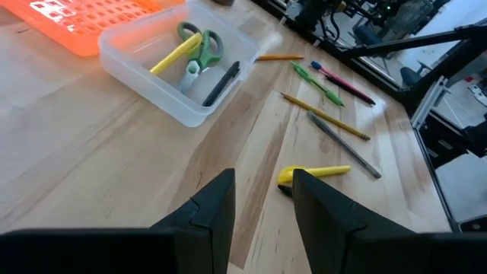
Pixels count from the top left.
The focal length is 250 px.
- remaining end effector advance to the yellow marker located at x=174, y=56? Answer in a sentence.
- The along-axis distance from the fingertips to the yellow marker located at x=174, y=56 works out to 22.8 cm.
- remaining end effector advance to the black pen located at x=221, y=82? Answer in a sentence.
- The along-axis distance from the fingertips to the black pen located at x=221, y=82 works out to 24.5 cm.
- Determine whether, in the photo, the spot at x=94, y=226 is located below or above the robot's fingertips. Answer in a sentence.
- In the photo, the spot at x=94, y=226 is below the robot's fingertips.
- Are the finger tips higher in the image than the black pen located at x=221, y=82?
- No.
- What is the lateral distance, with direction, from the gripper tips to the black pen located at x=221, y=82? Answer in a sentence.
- To line the gripper up with the black pen located at x=221, y=82, it needs to move 4.2 cm to the left.
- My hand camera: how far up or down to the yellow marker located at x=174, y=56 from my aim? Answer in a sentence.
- In end-effector coordinates, the vertical delta from the gripper's pointing axis to the yellow marker located at x=174, y=56 is 4.7 cm up.
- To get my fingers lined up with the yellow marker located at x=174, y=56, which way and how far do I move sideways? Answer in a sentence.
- The lateral offset of the yellow marker located at x=174, y=56 from the gripper fingertips is 9.9 cm to the left.
